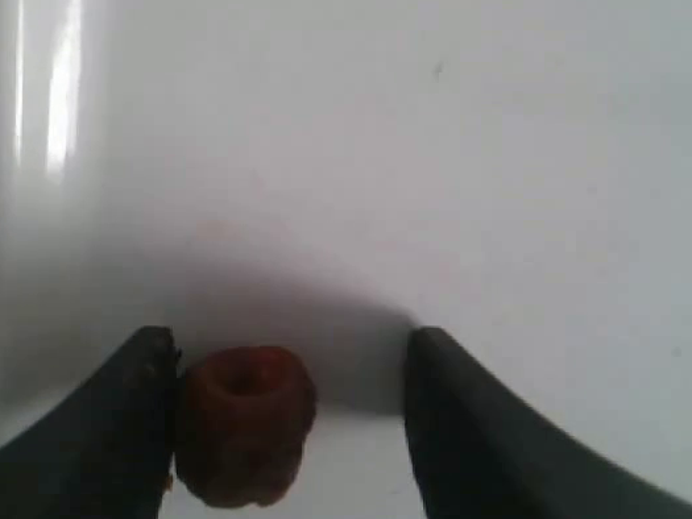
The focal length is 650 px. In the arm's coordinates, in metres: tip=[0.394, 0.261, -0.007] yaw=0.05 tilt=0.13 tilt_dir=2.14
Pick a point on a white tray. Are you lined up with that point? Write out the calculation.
White tray: at (301, 127)
Where the gripper would land: (297, 377)
Gap right in the image ≈ -0.001 m
Gap up in the image ≈ 0.045 m
Image right, in the arm's axes = (cos(yaw), sin(yaw)) = (cos(0.05), sin(0.05)) = (0.999, 0.050)
Image up, in the arm's axes = (-sin(yaw), cos(yaw)) = (-0.050, 0.999)
Move = gap right × image right + gap up × image up = -0.001 × (0.999, 0.050) + 0.045 × (-0.050, 0.999) = (-0.003, 0.045) m
Target = tip + move = (0.394, 0.261) + (-0.003, 0.045) = (0.391, 0.306) m
Length of the move = √((-0.003)² + 0.045²) = 0.045 m
Lined up (within 0.02 m)? 0.045 ≥ 0.02, so no
